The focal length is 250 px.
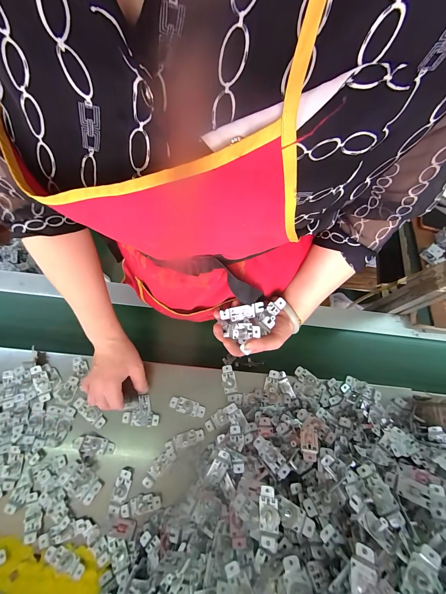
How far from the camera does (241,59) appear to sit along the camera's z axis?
0.372 ft

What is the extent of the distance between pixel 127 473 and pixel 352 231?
517 millimetres

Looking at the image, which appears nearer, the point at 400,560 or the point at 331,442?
the point at 400,560

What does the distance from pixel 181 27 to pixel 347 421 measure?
1.725 feet

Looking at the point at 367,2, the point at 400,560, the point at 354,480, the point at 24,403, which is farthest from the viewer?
the point at 24,403

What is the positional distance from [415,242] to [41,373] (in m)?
0.868

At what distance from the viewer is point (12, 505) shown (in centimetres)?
40.7

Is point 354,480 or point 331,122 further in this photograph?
point 354,480

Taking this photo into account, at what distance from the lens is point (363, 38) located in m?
0.110

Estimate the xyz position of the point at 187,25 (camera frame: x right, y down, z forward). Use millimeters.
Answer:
(-15, -119, 111)

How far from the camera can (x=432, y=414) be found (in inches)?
17.42

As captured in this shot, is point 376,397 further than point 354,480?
Yes

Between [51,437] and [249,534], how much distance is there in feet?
1.162

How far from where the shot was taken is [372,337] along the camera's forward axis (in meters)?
0.982

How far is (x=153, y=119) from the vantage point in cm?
13.4

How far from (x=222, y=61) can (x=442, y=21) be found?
0.095 m

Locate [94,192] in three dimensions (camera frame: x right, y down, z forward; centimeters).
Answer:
(-7.2, -5.8, 14.2)

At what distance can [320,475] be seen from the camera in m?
0.362

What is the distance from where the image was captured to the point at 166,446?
0.437 m

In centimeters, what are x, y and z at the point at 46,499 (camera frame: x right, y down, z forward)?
(-28.8, 33.0, 41.4)

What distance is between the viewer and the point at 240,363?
521mm

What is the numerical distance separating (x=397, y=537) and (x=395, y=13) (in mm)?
458

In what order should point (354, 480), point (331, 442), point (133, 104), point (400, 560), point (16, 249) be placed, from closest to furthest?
point (133, 104)
point (400, 560)
point (354, 480)
point (331, 442)
point (16, 249)
